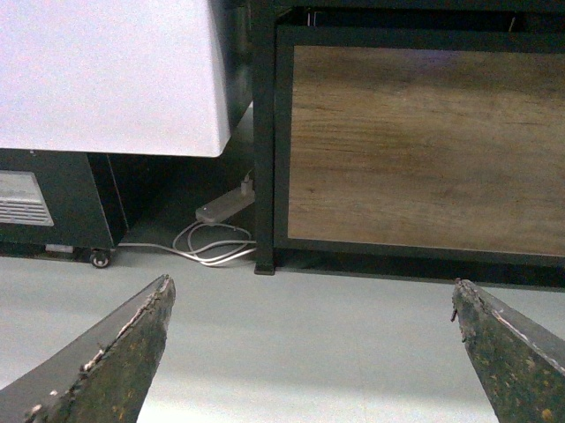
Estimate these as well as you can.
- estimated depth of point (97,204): 80.9 centimetres
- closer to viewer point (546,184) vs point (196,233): Point (546,184)
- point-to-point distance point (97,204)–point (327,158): 53.4 centimetres
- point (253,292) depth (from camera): 83.9 centimetres
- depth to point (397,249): 79.5 centimetres
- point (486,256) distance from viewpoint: 78.4 centimetres
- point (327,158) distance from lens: 70.3 centimetres
